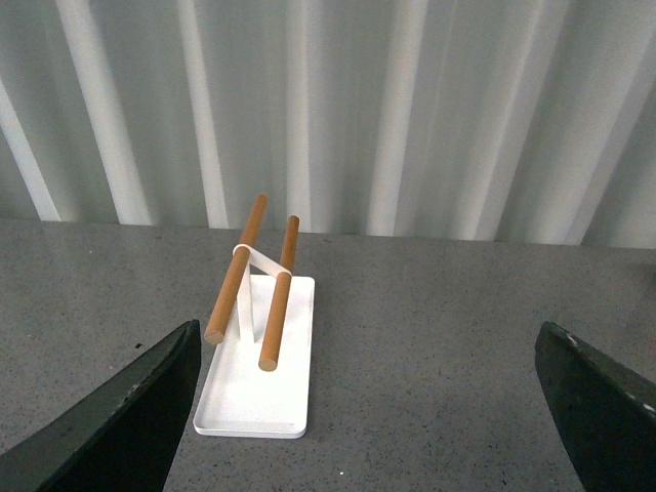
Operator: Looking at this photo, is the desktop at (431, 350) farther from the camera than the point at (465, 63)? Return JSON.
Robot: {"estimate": false}
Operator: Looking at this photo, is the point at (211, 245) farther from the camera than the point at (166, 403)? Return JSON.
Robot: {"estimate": true}
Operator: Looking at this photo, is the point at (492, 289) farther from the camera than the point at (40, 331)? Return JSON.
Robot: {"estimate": true}
